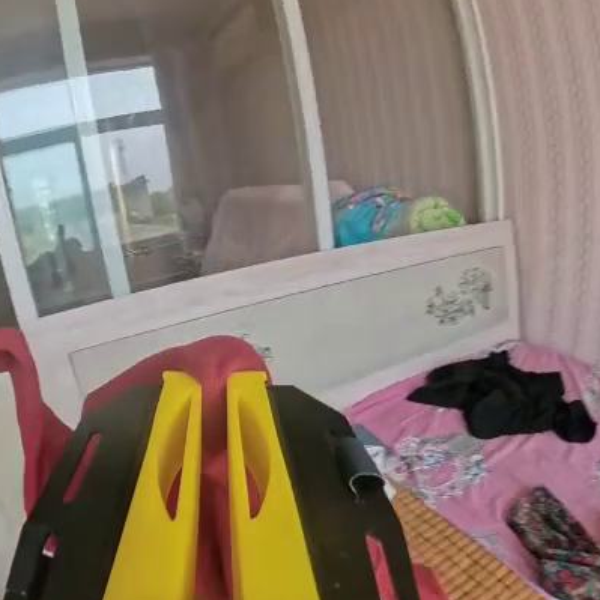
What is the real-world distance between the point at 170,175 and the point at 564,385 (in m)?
1.480

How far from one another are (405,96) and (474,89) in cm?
32.0

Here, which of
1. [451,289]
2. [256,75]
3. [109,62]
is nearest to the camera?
[109,62]

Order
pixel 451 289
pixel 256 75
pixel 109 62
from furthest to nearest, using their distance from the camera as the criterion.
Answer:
pixel 451 289
pixel 256 75
pixel 109 62

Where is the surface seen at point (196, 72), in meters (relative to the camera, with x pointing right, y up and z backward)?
(-0.290, 0.721, -1.218)

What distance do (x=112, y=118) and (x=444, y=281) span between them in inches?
49.07

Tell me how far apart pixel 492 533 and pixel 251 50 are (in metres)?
1.515

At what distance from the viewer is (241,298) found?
1218 millimetres

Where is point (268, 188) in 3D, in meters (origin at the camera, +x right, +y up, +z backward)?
(-0.094, 0.363, -1.367)

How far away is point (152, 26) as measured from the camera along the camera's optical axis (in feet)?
3.699

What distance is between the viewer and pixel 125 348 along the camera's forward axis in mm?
1068

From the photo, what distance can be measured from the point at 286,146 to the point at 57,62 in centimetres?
74.9

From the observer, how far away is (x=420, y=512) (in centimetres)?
94.0

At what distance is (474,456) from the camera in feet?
3.715

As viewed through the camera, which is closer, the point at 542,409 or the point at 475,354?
the point at 542,409

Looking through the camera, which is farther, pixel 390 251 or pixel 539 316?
pixel 539 316

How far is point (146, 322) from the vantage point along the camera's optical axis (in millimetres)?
1093

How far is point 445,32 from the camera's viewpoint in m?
1.669

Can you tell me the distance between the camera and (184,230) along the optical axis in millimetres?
1254

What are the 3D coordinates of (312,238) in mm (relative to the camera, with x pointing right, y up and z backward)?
(43, 205, -1420)

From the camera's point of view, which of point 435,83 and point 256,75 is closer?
point 256,75

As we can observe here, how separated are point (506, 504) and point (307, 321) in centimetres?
76.7

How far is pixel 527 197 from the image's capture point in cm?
168.4
